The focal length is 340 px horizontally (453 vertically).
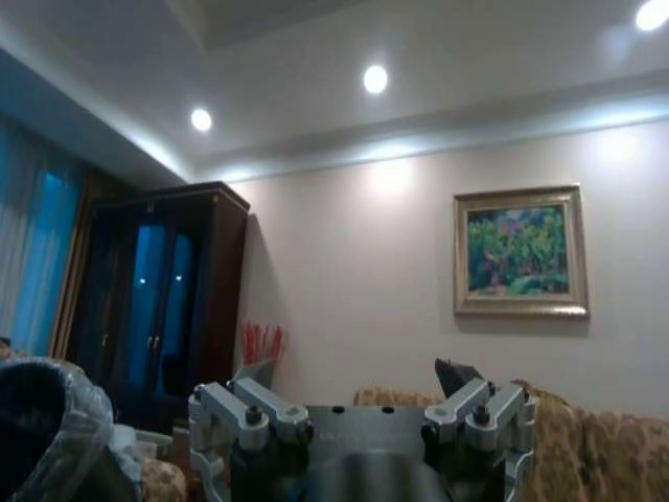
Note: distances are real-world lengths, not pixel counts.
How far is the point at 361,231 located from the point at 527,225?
114.3cm

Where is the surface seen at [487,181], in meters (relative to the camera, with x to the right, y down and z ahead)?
(1.058, -0.396, 2.364)

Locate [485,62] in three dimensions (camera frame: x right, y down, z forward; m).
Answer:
(0.930, -0.911, 2.101)

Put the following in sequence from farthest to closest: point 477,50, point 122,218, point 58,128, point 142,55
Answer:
point 122,218, point 58,128, point 142,55, point 477,50

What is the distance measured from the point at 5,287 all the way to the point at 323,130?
2.750 meters

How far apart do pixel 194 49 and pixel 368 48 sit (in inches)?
44.33

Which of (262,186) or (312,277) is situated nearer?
(312,277)

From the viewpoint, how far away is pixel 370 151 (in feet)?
8.952

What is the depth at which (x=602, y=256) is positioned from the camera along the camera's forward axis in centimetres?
202.3

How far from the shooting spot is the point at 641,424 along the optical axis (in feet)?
5.248

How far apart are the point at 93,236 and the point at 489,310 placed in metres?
3.475

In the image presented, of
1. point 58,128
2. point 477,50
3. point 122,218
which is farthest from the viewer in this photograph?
point 122,218

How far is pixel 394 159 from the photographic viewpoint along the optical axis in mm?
2652

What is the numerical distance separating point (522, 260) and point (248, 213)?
219.5 centimetres

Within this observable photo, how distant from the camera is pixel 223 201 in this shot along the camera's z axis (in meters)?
2.726

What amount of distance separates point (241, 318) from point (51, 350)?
1.595 meters

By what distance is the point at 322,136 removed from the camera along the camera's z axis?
111.49 inches

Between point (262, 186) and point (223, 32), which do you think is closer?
point (223, 32)

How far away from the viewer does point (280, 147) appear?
117.83 inches

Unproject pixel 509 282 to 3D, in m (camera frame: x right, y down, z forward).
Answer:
(1.119, 0.127, 2.181)

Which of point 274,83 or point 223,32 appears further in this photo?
point 274,83

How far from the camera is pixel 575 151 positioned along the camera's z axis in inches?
86.42

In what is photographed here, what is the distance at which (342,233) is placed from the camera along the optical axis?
268.6 centimetres
